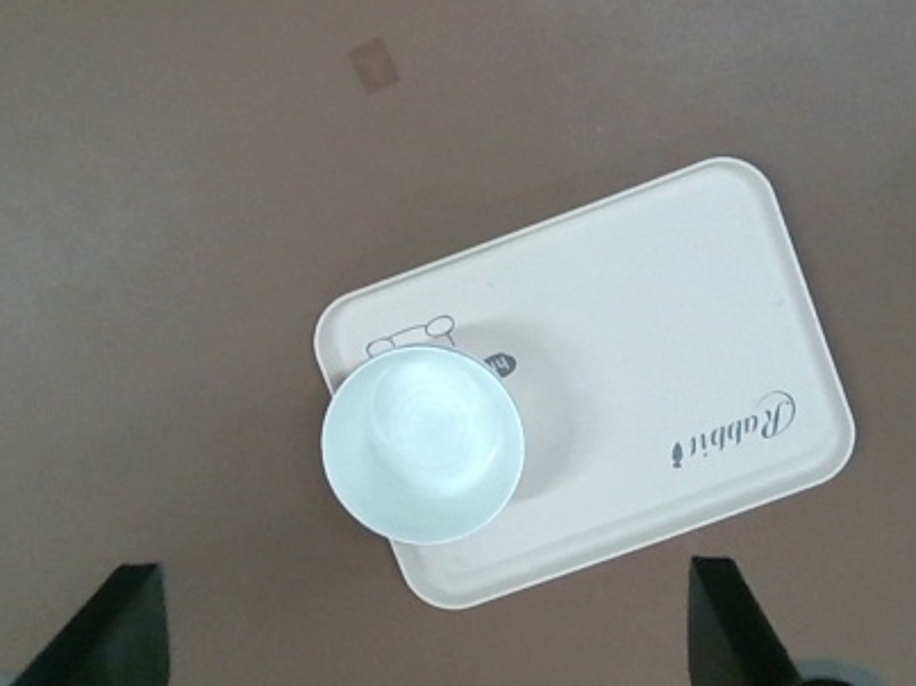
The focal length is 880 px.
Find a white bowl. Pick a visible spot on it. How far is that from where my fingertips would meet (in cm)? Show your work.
Where the fingertips would meet: at (431, 576), depth ≈ 16.4 cm
White bowl: at (421, 425), depth ≈ 55.3 cm
Forward = object depth − fingertip depth = 55.3 − 16.4 = 38.9 cm
Right of the fingertips ≈ -3.0 cm
Down from the fingertips ≈ 5.2 cm
Total distance = √(forward² + right² + down²) = √(38.9² + (-3.0)² + 5.2²) = 39.4 cm
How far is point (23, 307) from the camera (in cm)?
57.5
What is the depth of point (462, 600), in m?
0.58
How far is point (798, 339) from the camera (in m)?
0.56
